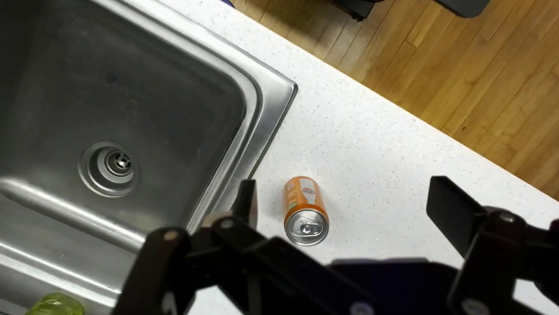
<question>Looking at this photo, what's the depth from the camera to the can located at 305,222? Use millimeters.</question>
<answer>409</answer>
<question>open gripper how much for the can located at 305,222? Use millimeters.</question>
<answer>53</answer>
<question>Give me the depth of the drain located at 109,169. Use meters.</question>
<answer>0.608</answer>
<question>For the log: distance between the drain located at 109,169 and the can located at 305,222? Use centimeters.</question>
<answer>41.4</answer>
